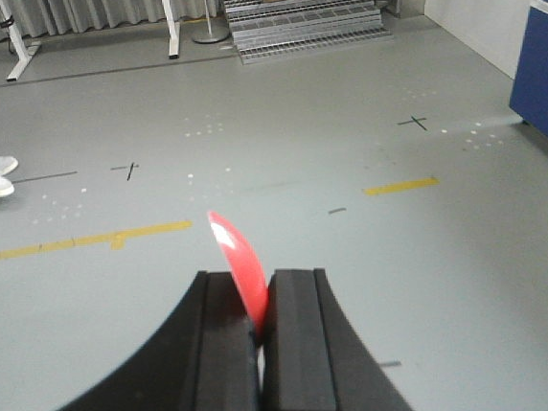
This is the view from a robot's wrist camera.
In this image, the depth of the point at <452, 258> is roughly 1.48 meters.
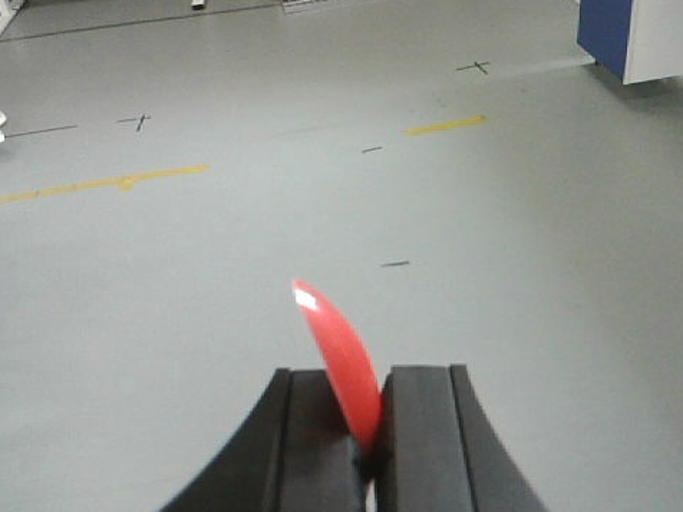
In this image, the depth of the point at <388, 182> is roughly 2.10 meters.
